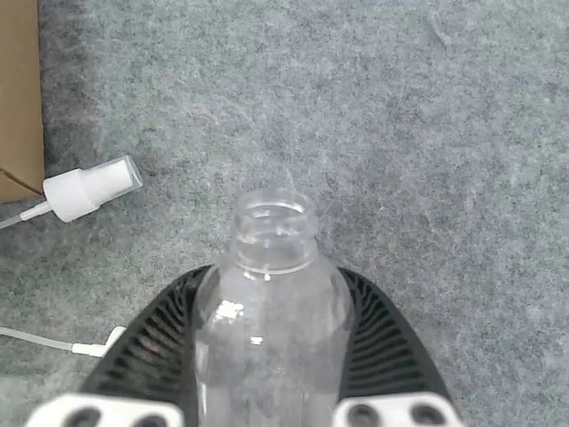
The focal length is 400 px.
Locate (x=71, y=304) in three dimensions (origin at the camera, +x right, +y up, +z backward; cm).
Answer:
(-11.1, -4.5, -20.2)

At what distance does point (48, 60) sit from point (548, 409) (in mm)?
341

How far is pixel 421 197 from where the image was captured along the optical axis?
23.1cm

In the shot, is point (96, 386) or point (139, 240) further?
point (139, 240)

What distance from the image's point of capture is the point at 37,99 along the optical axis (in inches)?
8.85

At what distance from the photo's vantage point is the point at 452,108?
0.817ft

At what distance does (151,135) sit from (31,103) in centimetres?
6.3

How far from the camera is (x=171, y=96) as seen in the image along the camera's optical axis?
0.784 ft

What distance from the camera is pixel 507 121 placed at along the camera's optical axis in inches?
9.81

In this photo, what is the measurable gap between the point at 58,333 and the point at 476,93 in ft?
0.90

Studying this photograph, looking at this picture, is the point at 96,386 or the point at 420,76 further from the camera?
the point at 420,76

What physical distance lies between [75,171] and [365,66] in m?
0.18

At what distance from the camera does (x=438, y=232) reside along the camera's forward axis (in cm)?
22.6

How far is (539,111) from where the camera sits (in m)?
0.25

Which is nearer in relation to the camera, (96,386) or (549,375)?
(96,386)

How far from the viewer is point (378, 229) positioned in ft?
0.73

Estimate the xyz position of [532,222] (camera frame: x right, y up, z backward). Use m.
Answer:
(0.138, -0.005, -0.232)

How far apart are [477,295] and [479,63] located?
0.488 ft

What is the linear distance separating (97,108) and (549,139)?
10.73 inches

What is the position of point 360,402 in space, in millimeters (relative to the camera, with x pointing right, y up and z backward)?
(13, -37, -79)

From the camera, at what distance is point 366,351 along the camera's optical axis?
9.5cm
